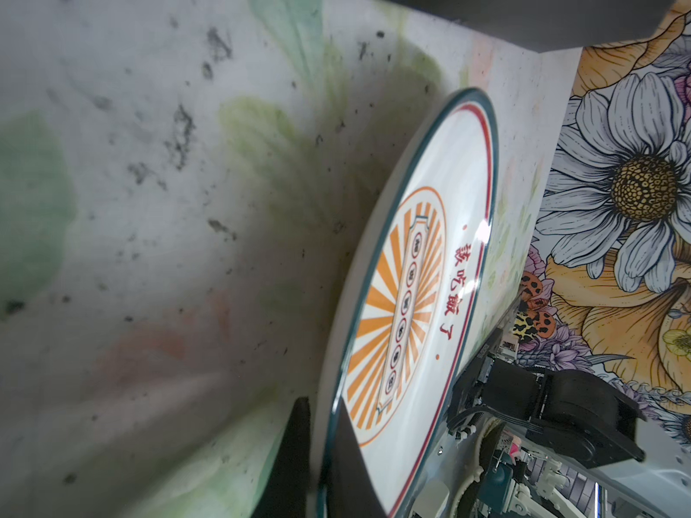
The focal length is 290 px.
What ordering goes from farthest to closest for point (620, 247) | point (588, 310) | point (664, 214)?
1. point (588, 310)
2. point (620, 247)
3. point (664, 214)

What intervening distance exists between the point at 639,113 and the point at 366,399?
2.234 ft

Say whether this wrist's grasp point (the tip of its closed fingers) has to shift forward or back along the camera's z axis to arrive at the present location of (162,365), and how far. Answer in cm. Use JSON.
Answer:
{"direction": "back", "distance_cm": 2.5}

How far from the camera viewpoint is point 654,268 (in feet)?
1.822

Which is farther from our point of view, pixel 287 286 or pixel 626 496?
pixel 626 496

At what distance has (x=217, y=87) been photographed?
64 millimetres

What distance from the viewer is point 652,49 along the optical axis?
507 mm

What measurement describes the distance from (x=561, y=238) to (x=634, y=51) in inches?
11.93

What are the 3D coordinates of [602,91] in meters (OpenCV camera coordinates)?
(0.449, -0.277, 0.549)

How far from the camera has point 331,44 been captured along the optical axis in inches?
3.43

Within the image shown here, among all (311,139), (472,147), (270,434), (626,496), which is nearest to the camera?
(311,139)

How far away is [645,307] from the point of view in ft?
1.875

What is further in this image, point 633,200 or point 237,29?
point 633,200

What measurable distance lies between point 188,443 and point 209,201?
0.066 metres

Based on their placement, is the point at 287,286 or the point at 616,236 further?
the point at 616,236

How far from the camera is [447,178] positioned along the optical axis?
15.3 cm

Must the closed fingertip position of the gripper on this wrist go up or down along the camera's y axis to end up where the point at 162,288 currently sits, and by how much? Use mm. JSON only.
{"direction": "up", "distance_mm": 41}

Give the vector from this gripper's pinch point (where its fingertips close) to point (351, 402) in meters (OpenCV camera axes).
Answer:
(0.012, 0.009, 0.032)

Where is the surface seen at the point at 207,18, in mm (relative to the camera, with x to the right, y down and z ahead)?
(-30, -49, 58)

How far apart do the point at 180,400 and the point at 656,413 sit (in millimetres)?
824

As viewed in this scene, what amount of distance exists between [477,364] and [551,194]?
403 millimetres

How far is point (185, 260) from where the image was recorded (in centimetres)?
6.8

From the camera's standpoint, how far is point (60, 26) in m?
0.042

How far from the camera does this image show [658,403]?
58.7 centimetres

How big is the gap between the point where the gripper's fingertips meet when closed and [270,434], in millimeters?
29

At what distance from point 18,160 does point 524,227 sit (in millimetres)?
542

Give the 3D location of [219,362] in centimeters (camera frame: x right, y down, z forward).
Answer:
(-3.8, 2.9, 8.4)
